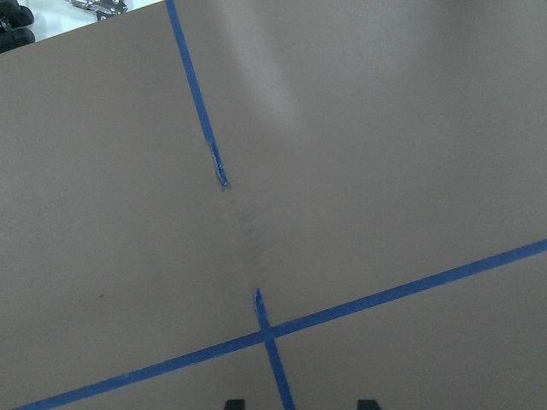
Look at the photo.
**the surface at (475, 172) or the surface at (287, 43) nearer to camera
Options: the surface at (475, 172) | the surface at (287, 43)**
the surface at (475, 172)

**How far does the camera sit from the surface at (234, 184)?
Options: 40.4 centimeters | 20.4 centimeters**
40.4 centimeters

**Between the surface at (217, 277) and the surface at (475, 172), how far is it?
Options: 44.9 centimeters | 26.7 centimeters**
26.7 centimeters

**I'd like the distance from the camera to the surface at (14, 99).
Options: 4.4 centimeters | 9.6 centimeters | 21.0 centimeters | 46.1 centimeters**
46.1 centimeters

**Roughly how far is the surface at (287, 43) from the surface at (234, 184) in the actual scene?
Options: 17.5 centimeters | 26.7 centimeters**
17.5 centimeters

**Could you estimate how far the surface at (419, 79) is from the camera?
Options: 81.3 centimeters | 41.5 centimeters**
41.5 centimeters

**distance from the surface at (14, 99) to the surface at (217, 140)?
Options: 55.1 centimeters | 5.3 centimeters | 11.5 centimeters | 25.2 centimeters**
25.2 centimeters

